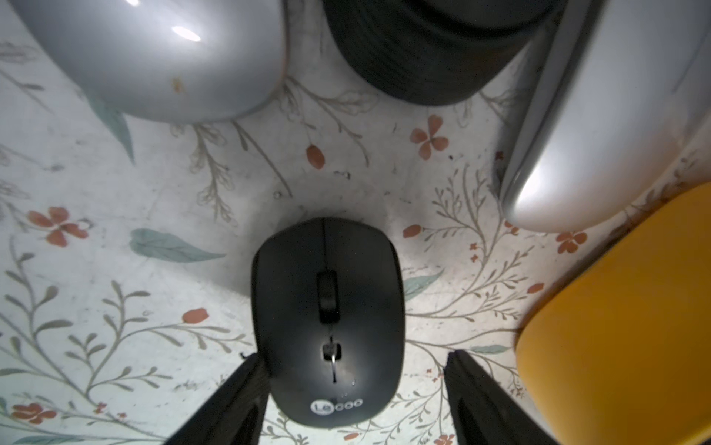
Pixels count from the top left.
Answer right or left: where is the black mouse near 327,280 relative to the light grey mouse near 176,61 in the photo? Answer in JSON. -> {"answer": "right"}
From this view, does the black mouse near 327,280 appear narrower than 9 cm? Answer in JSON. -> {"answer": true}
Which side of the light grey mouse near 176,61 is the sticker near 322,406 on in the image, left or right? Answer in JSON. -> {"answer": "right"}
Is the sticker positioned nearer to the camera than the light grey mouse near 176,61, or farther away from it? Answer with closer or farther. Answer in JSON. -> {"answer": "farther"}
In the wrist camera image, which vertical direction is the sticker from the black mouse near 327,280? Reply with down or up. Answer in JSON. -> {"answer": "down"}
